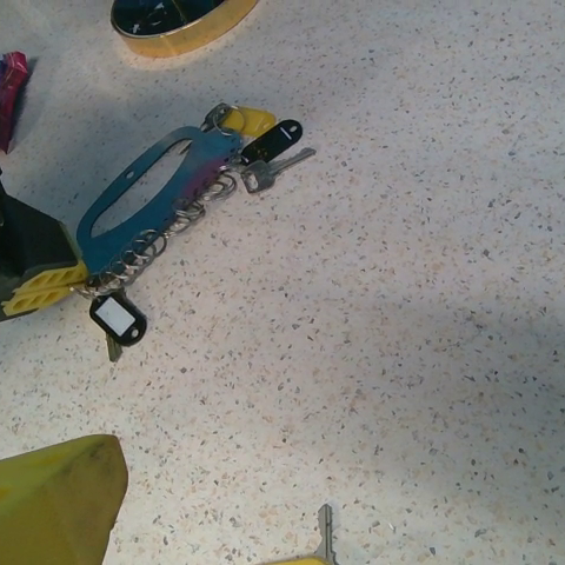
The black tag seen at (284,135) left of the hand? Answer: Yes
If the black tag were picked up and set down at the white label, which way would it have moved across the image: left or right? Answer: Left
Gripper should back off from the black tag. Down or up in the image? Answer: Down
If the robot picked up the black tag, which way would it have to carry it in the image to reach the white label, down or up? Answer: Down
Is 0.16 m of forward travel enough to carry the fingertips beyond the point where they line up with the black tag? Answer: No
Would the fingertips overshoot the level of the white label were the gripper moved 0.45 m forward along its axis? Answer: Yes
